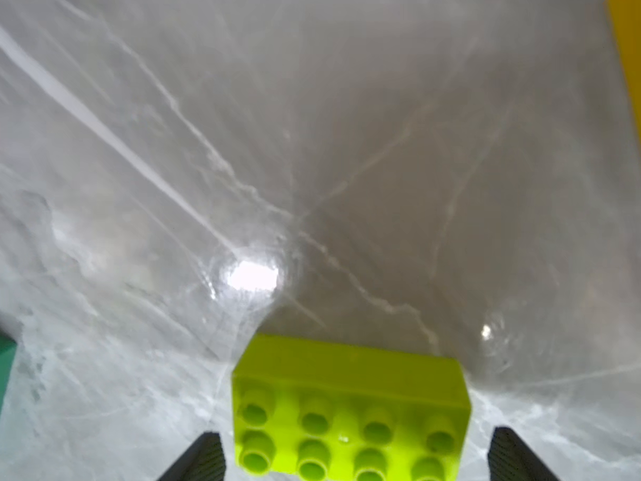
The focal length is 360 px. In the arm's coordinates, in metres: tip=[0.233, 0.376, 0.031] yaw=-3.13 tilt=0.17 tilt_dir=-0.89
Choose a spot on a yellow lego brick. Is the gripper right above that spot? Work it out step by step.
Yellow lego brick: at (344, 413)
Where the gripper would land: (349, 450)
Offset right in the image ≈ -0.002 m
Offset up in the image ≈ 0.011 m
Image right, in the arm's axes = (cos(yaw), sin(yaw)) = (cos(-3.13), sin(-3.13)) = (-1.000, -0.012)
Image up, in the arm's axes = (-sin(yaw), cos(yaw)) = (0.012, -1.000)
Move = offset right × image right + offset up × image up = -0.002 × (-1.000, -0.012) + 0.011 × (0.012, -1.000) = (0.002, -0.011) m
Target = tip + move = (0.233, 0.376) + (0.002, -0.011) = (0.235, 0.365) m
Distance to move = √(0.002² + (-0.011)²) = 0.011 m
Lined up (within 0.02 m)? 0.011 < 0.02, so yes
